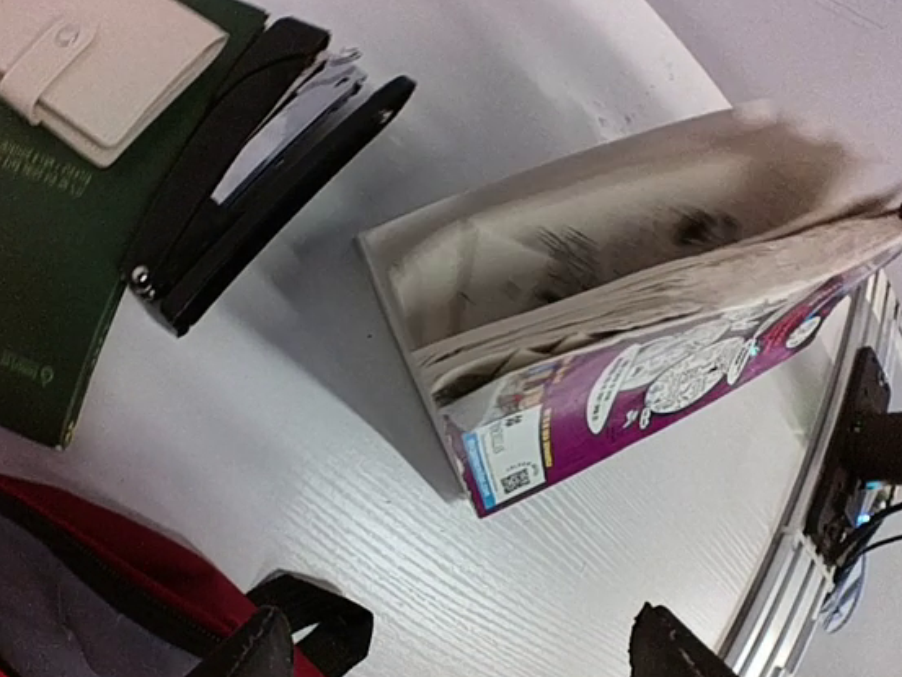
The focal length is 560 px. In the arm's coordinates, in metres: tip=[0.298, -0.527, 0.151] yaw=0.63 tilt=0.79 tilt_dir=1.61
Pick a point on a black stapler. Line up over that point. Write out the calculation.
Black stapler: pixel (263, 159)
Going straight down, the gripper lands at: (303, 532)
Error right in the picture ≈ -0.030 m
Error up in the picture ≈ 0.148 m
Picture right, in the arm's axes = (cos(yaw), sin(yaw)) = (cos(0.63), sin(0.63)) = (0.808, 0.589)
Picture up, in the arm's axes = (-sin(yaw), cos(yaw)) = (-0.589, 0.808)
Move = error right * picture right + error up * picture up = -0.030 * (0.808, 0.589) + 0.148 * (-0.589, 0.808) = (-0.111, 0.102) m
Goal = tip + move = (0.298, -0.527) + (-0.111, 0.102) = (0.187, -0.425) m
Length of the move = sqrt((-0.111)^2 + 0.102^2) = 0.151 m
Lined up to begin with (within 0.02 m)? 0.151 >= 0.02, so no
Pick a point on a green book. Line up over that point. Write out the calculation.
Green book: pixel (35, 279)
Going straight down, the gripper lands at: (303, 532)
Error right in the picture ≈ -0.117 m
Error up in the picture ≈ 0.092 m
Picture right, in the arm's axes = (cos(yaw), sin(yaw)) = (cos(0.63), sin(0.63)) = (0.808, 0.589)
Picture up, in the arm's axes = (-sin(yaw), cos(yaw)) = (-0.589, 0.808)
Move = error right * picture right + error up * picture up = -0.117 * (0.808, 0.589) + 0.092 * (-0.589, 0.808) = (-0.149, 0.005) m
Goal = tip + move = (0.298, -0.527) + (-0.149, 0.005) = (0.149, -0.522) m
Length of the move = sqrt((-0.149)^2 + 0.005^2) = 0.149 m
Lined up to begin with (within 0.02 m)? 0.149 >= 0.02, so no
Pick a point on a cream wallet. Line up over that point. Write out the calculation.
Cream wallet: pixel (93, 44)
Going straight down, the gripper lands at: (303, 532)
Error right in the picture ≈ -0.115 m
Error up in the picture ≈ 0.189 m
Picture right, in the arm's axes = (cos(yaw), sin(yaw)) = (cos(0.63), sin(0.63)) = (0.808, 0.589)
Picture up, in the arm's axes = (-sin(yaw), cos(yaw)) = (-0.589, 0.808)
Move = error right * picture right + error up * picture up = -0.115 * (0.808, 0.589) + 0.189 * (-0.589, 0.808) = (-0.204, 0.085) m
Goal = tip + move = (0.298, -0.527) + (-0.204, 0.085) = (0.094, -0.442) m
Length of the move = sqrt((-0.204)^2 + 0.085^2) = 0.221 m
Lined up to begin with (within 0.02 m)? 0.221 >= 0.02, so no
